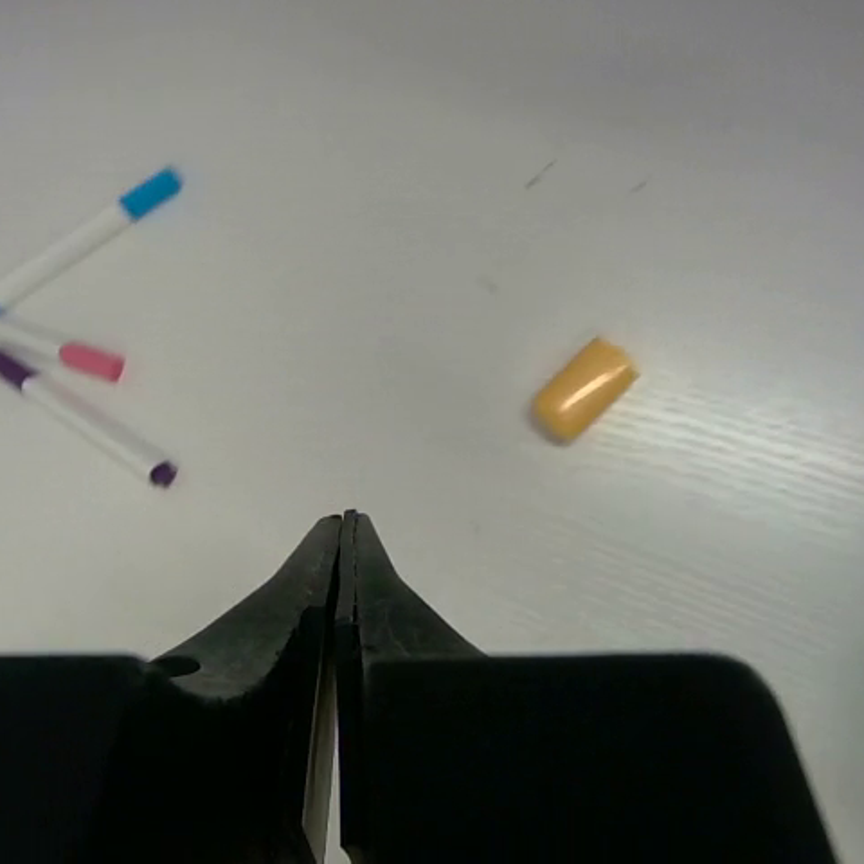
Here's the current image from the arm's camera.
Input: Moving the pink cap @ column 80, row 355 away from the photo's centre by pulling: which side is the puller on, left or right?
Output: left
Input: Compared with the right side of the image, does the left side show less or more of the pink cap @ column 80, row 355?
Output: more
